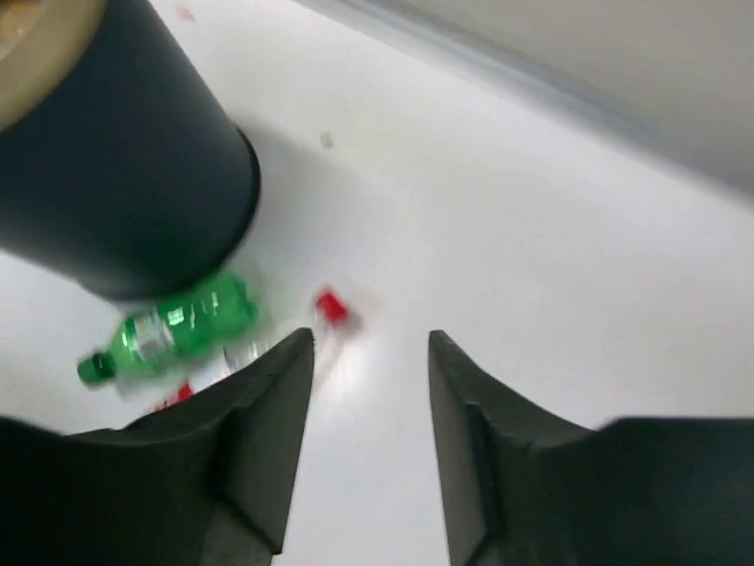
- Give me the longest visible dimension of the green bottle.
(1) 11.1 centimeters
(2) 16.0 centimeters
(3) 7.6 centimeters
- (2)
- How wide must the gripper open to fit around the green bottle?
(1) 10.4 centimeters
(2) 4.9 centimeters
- (2)
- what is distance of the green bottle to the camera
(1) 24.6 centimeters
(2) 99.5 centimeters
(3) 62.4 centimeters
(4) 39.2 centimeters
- (4)
